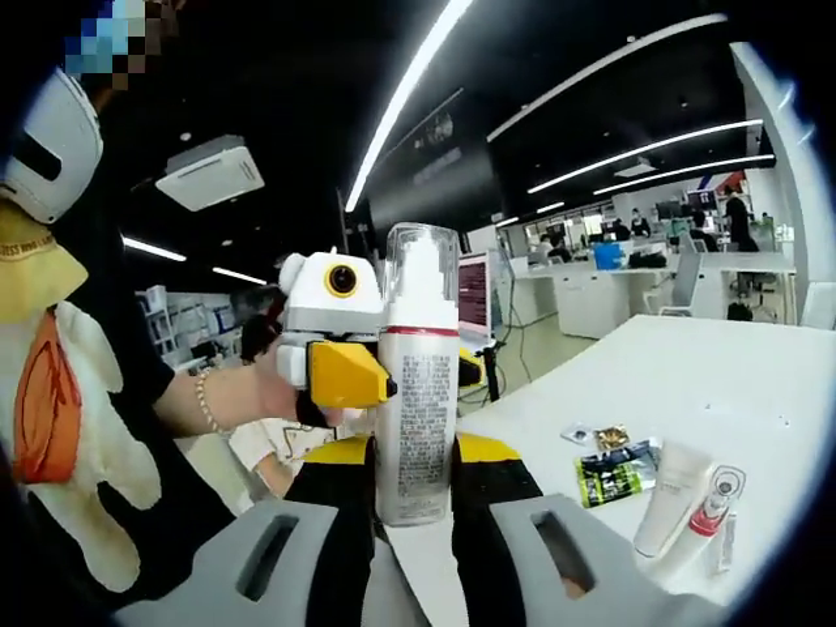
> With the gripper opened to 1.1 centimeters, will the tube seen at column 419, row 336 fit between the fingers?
no
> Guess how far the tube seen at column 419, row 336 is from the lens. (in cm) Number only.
8.9
